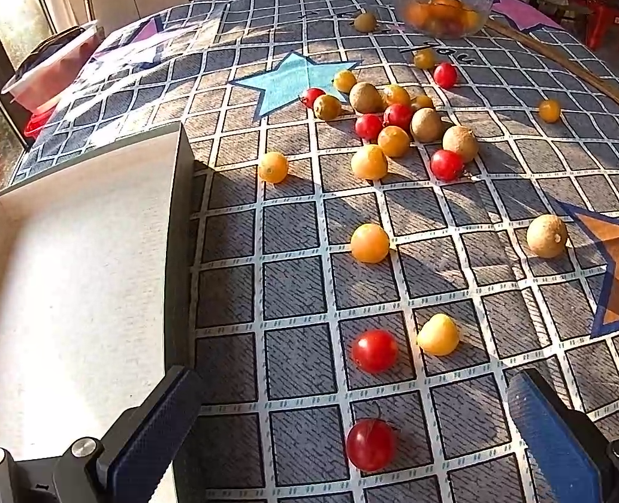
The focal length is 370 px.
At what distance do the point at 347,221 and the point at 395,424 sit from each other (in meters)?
0.123

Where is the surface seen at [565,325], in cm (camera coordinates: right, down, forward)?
(14.1, 4.1, 16.6)

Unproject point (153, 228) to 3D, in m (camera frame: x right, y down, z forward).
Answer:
(-0.109, -0.016, 0.240)

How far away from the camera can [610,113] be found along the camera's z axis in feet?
0.904

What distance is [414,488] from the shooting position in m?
0.137

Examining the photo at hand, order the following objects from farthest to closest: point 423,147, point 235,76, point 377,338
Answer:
point 235,76, point 423,147, point 377,338

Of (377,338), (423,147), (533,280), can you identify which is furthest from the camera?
(423,147)

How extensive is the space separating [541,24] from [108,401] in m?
0.676

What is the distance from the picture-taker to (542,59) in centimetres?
34.3

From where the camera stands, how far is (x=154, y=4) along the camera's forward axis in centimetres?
120.5

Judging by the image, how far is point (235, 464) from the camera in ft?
0.503

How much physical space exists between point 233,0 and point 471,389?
2.163 feet

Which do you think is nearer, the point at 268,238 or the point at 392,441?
the point at 392,441

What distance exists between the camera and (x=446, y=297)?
189 millimetres

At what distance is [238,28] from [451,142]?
37.9 cm

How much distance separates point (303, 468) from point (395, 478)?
43 mm

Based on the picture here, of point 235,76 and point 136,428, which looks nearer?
point 136,428

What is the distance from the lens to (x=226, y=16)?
0.479m

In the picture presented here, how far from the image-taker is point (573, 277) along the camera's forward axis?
0.185m

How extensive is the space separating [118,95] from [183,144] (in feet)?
0.678

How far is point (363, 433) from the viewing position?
0.463ft

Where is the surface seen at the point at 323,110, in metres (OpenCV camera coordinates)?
(0.010, -0.112, 0.278)

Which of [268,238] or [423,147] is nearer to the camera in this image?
[268,238]
